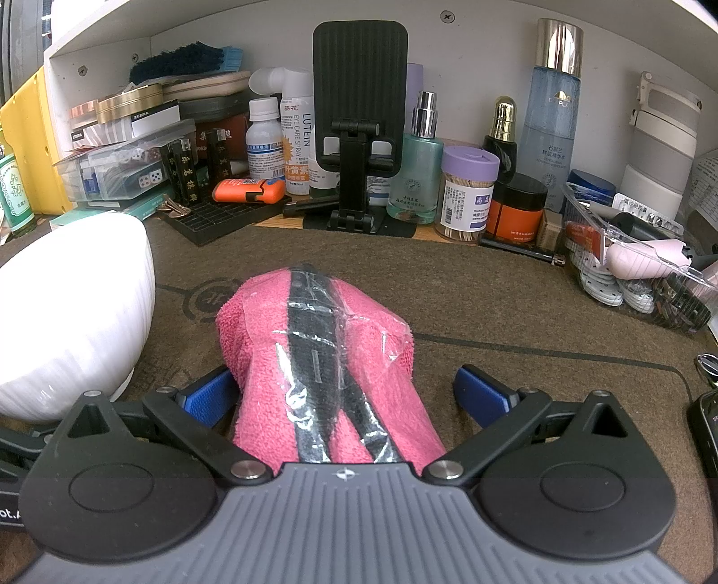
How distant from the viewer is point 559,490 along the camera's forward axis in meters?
0.045

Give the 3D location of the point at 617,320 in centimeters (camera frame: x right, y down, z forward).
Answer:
(16.0, 1.3, 15.7)

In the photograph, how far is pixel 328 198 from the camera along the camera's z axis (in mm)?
262

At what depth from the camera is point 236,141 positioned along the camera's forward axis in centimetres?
28.9

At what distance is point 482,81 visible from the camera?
0.275 meters

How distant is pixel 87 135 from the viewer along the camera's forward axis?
0.795 ft

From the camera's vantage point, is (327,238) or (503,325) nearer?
(503,325)

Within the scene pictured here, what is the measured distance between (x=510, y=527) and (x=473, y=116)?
14.10 inches

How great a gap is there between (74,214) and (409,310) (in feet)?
1.170

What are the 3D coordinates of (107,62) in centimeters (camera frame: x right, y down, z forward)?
(-29.2, -28.7, 25.4)

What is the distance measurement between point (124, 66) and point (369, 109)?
347 millimetres

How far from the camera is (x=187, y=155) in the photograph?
259 mm

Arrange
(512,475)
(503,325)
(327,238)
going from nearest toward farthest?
(512,475), (503,325), (327,238)

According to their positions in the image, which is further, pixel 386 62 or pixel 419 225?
pixel 419 225

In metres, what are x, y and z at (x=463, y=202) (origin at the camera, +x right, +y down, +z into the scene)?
(0.081, -0.068, 0.224)

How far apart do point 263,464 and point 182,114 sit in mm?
325

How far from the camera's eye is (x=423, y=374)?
0.138m

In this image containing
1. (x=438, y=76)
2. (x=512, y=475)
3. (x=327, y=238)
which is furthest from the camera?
(x=438, y=76)

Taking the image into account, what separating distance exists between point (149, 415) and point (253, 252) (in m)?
0.158

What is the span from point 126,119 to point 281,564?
13.30 inches

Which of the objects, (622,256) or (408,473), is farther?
(622,256)

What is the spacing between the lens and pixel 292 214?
25.9 cm

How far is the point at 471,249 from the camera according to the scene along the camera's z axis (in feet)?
0.707
